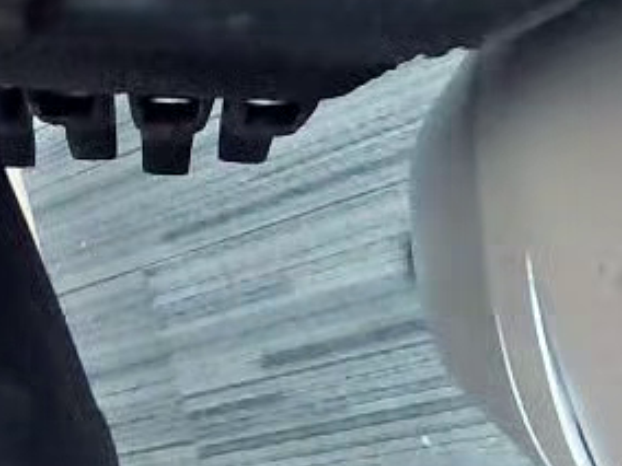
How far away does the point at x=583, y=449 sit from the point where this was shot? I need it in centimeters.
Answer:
10
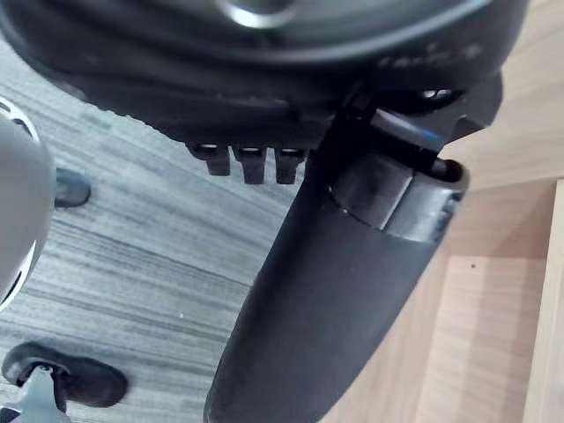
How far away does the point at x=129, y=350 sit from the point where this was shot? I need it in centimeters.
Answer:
51
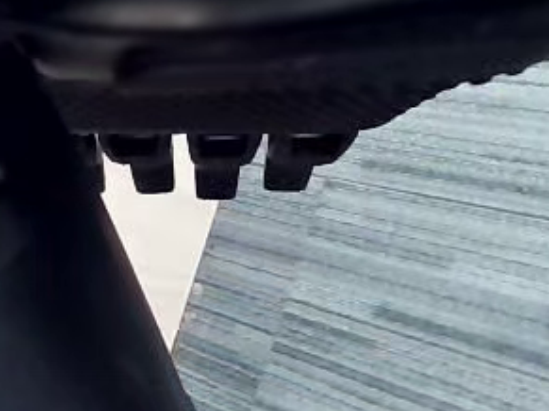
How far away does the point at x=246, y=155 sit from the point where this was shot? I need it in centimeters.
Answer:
12
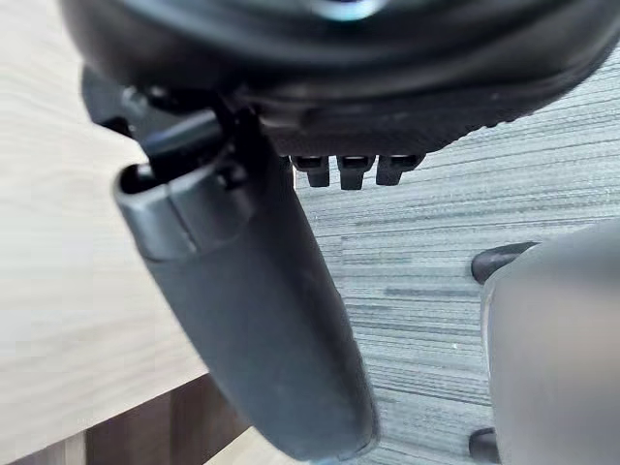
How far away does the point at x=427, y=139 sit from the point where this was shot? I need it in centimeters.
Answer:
7
